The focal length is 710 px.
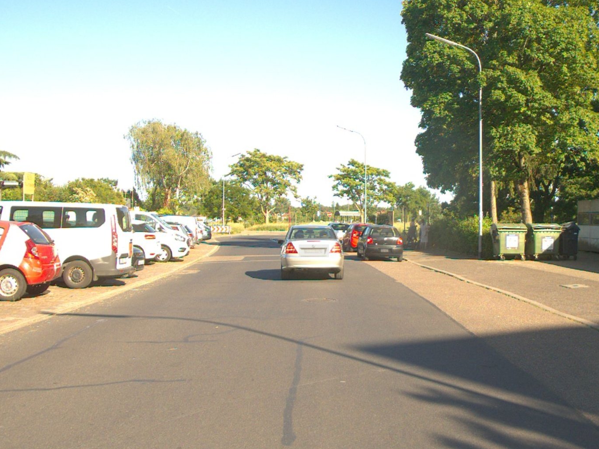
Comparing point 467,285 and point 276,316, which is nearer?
point 276,316

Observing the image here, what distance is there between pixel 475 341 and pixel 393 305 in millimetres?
4125

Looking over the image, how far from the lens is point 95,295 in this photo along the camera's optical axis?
51.8 feet

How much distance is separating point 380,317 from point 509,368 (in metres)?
4.22

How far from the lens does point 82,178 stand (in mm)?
52560

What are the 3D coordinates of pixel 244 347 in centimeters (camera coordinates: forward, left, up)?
(874, 67, -143)

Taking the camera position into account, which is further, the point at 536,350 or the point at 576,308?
the point at 576,308

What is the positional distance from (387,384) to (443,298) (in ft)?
26.3

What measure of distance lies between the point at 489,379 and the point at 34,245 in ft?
34.2

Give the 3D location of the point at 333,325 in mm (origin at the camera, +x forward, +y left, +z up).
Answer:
(10690, -508, -1446)

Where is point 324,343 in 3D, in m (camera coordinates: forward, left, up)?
(8.89, -0.32, -1.43)

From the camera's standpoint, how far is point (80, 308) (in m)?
13.6

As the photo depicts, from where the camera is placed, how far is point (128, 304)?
45.7 feet

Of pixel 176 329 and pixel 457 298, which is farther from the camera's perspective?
pixel 457 298

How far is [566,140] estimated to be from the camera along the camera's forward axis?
1125 inches

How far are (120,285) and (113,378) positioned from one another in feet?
38.5

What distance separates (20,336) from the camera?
1004 centimetres

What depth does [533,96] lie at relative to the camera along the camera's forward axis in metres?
28.8

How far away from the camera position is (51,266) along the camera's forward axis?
14824mm

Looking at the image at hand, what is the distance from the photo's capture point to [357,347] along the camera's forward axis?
8.73m

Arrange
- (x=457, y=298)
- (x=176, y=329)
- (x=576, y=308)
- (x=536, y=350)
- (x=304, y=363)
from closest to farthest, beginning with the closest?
(x=304, y=363)
(x=536, y=350)
(x=176, y=329)
(x=576, y=308)
(x=457, y=298)

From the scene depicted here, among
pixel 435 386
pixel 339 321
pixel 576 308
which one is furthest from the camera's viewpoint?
pixel 576 308

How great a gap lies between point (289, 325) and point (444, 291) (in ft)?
21.0
